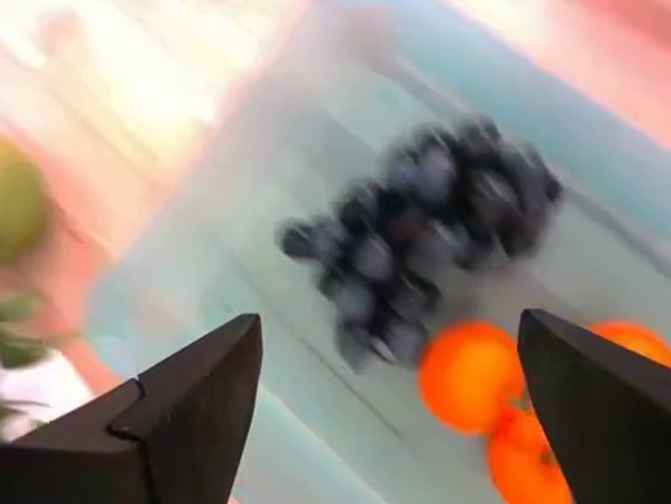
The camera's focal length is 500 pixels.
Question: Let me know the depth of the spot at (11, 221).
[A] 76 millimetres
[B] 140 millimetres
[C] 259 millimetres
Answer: C

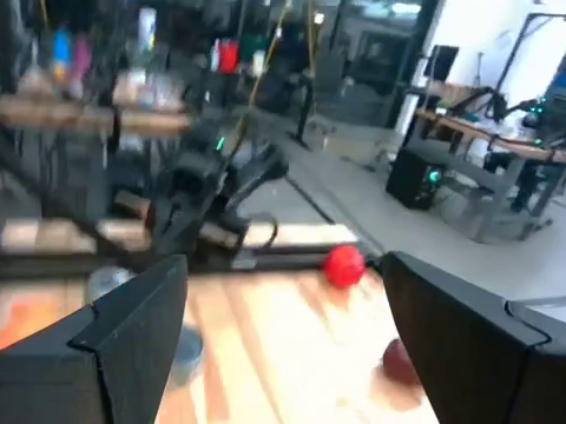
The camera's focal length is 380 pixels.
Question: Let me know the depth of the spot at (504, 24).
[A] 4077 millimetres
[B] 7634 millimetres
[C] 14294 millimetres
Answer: A

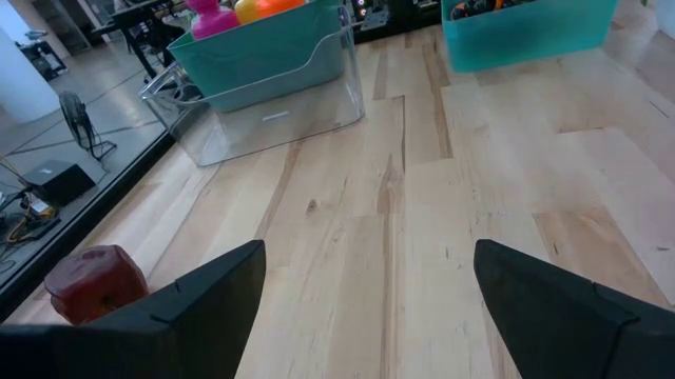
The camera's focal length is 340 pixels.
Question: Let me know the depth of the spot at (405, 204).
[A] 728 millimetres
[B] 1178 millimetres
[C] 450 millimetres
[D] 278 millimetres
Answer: D

